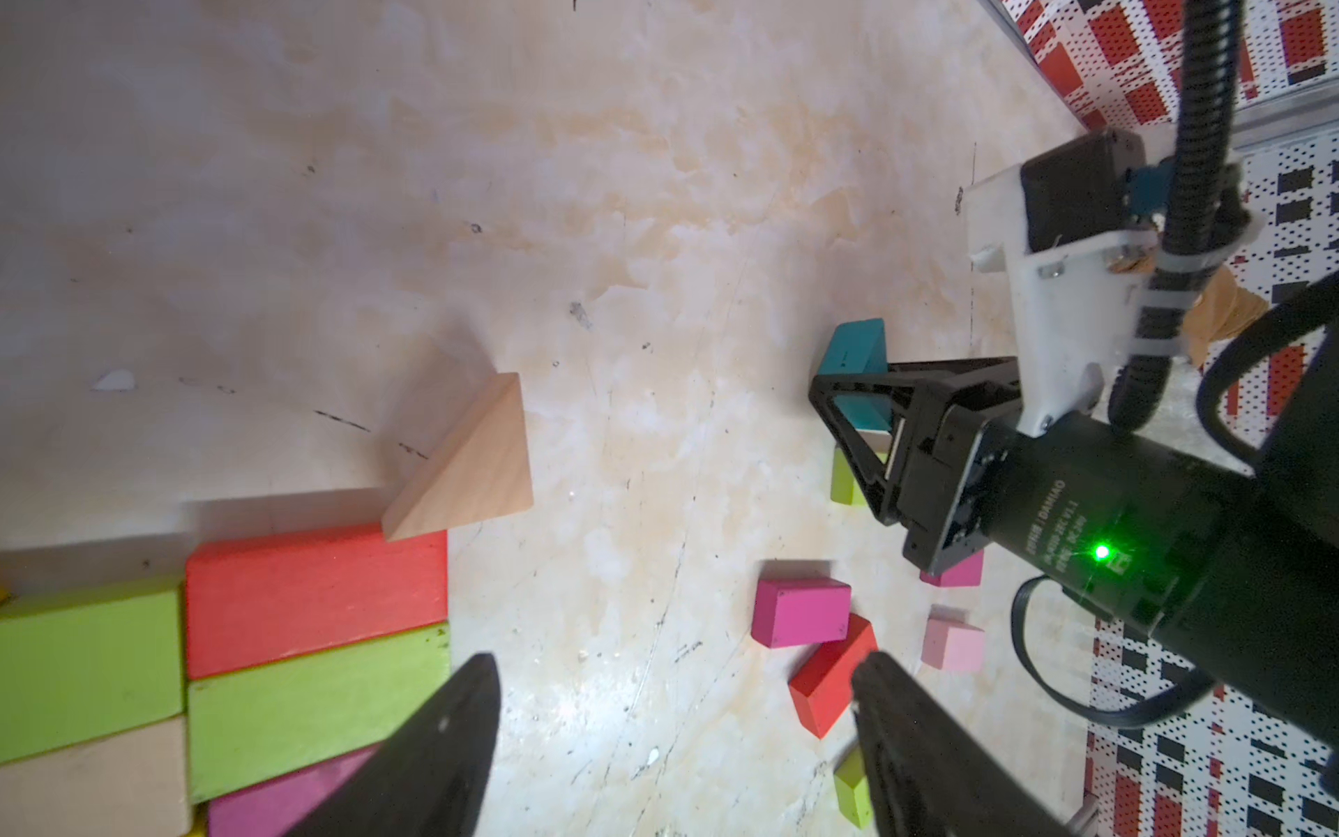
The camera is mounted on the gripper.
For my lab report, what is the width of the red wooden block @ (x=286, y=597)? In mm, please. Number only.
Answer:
31
